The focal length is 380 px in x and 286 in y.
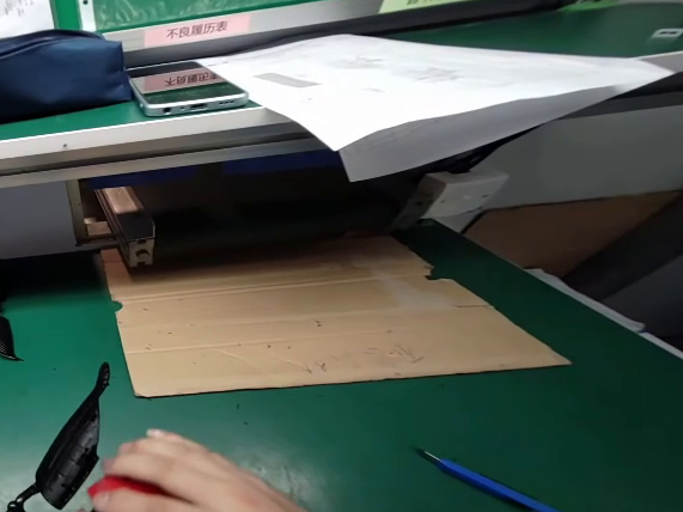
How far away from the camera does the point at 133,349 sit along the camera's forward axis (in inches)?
19.33

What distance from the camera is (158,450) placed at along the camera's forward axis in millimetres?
252

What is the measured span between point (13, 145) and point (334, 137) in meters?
0.22

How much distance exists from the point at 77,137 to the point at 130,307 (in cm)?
39.6

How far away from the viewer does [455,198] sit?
0.82 metres

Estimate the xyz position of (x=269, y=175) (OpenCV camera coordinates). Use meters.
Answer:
(-0.092, -0.181, 0.730)

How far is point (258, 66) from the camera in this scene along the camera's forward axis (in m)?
0.41

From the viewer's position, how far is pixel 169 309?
56.8 centimetres

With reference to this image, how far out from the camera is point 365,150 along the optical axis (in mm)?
353

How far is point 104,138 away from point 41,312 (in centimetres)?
41.5

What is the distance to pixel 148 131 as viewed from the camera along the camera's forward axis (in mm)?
275

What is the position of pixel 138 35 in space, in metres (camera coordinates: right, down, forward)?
(-0.164, -0.302, 0.357)

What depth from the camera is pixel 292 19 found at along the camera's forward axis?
0.45 m

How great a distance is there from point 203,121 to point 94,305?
0.41 m

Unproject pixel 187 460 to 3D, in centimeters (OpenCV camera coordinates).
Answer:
(-8.0, 17.7, 25.3)

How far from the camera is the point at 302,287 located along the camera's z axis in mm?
687

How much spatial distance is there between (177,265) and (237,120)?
1.357 feet
